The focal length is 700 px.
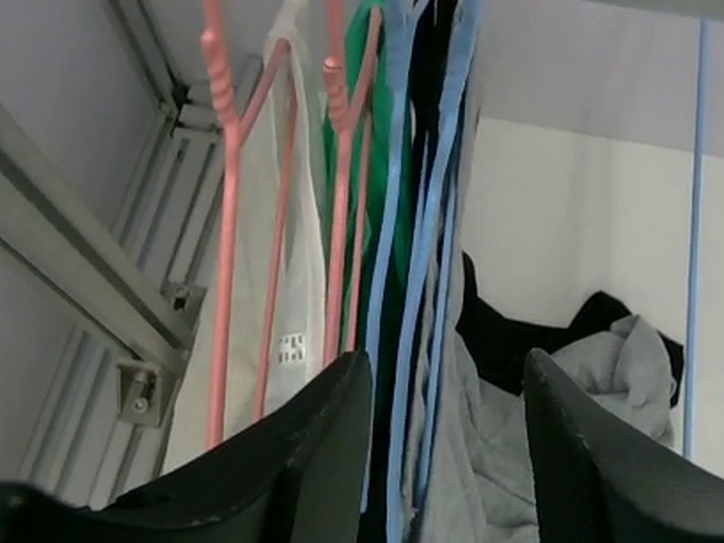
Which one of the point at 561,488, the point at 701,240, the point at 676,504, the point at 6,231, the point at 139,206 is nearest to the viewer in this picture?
the point at 676,504

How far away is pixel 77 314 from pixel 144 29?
1.082 ft

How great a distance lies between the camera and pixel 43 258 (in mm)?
369

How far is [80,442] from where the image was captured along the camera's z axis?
59.0cm

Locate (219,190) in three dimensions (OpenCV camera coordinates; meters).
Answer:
(-0.132, -0.075, 0.666)

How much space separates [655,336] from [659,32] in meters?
0.25

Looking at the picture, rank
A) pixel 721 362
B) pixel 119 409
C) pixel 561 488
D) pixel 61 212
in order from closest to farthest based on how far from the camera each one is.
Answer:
pixel 561 488 → pixel 61 212 → pixel 119 409 → pixel 721 362

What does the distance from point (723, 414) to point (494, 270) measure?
0.777 ft

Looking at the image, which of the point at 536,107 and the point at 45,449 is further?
the point at 536,107

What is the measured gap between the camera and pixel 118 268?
0.43 meters

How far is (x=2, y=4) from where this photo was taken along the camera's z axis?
50.5 centimetres

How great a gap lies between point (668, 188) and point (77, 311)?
1.758 feet

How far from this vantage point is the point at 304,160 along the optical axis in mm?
332

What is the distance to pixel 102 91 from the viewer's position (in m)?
0.64

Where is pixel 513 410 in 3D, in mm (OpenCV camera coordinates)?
(116, 106, 517)

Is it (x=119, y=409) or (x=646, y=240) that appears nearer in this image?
(x=119, y=409)

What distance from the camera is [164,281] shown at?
0.64 metres

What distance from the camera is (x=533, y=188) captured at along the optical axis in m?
0.67

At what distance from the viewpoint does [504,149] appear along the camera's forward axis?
68.8 cm

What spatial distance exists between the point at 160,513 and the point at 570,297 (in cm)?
58.9

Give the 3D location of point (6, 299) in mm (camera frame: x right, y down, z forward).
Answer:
(-257, 20, 532)

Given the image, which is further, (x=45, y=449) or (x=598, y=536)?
(x=45, y=449)

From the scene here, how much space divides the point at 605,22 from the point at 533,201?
0.583 feet
